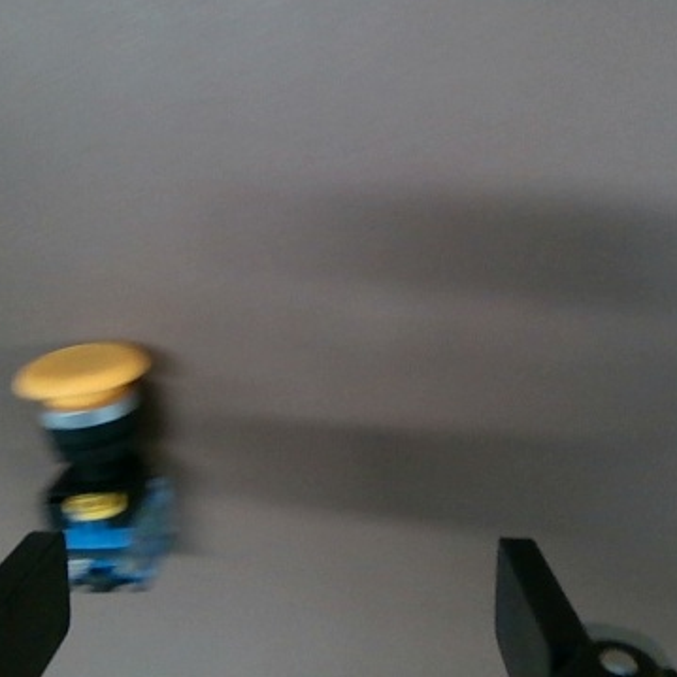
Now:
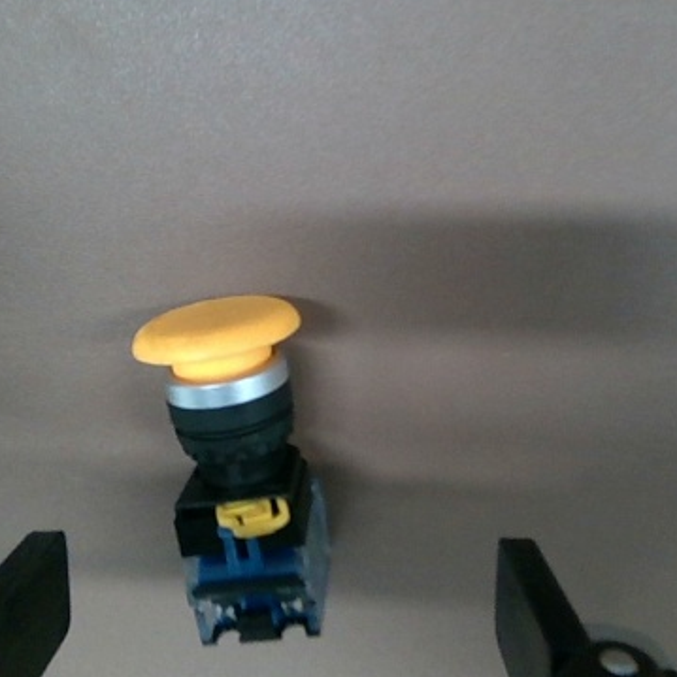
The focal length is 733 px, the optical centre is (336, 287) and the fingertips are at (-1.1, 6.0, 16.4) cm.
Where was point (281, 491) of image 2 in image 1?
[127, 486]
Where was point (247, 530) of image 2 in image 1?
[88, 516]
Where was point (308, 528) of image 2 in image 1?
[138, 516]
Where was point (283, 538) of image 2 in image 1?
[117, 522]
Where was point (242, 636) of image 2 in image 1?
[92, 588]
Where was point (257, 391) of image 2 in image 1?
[106, 418]
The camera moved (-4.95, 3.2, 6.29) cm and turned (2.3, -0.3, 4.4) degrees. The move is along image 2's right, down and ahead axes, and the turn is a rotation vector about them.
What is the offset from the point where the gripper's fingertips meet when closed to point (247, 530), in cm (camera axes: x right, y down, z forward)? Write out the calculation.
In image 1: (88, 516)
Lens distortion: small
Without the rotation = (88, 516) rotated by (-2.3, 0.3, -4.4) degrees = (108, 567)
Disparity in x = 108 - 247 = -139 px
Pixels from centre = 108 - 336 = -228 px
Depth = (focal length × move right - pixels from centre × move ahead) / disparity = (733 × (-4.95) - (-228) × 6.29) / (-139) = (-3628.35 - (-1434.12)) / (-139) = -2194.23 / (-139) = 15.8 cm
Right of the camera = (x - centre x) × depth / focal length = (247 - 336) × 15.8 / 733 = -1.9 cm
Down from the camera = (y - centre y) × depth / focal length = (530 - 287) × 15.8 / 733 = 5.2 cm
Offset = (right, down, depth) - fingertips = (-1.9, 5.2, 15.8) - (-1.1, 6.0, 16.4) = (-0.8, -0.8, -0.6) cm
Between the fingers? yes
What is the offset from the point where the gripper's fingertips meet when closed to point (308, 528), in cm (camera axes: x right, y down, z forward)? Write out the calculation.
In image 1: (138, 516)
Lens distortion: small
Without the rotation = (138, 516) rotated by (-2.3, 0.3, -4.4) degrees = (159, 563)
Disparity in x = 159 - 308 = -149 px
Pixels from centre = 159 - 336 = -177 px
Depth = (focal length × move right - pixels from centre × move ahead) / disparity = (733 × (-4.95) - (-177) × 6.29) / (-149) = (-3628.35 - (-1113.33)) / (-149) = -2515.02 / (-149) = 16.9 cm
Right of the camera = (x - centre x) × depth / focal length = (308 - 336) × 16.9 / 733 = -0.6 cm
Down from the camera = (y - centre y) × depth / focal length = (528 - 287) × 16.9 / 733 = 5.6 cm
Offset = (right, down, depth) - fingertips = (-0.6, 5.6, 16.9) - (-1.1, 6.0, 16.4) = (0.5, -0.4, 0.5) cm
Between the fingers? maybe
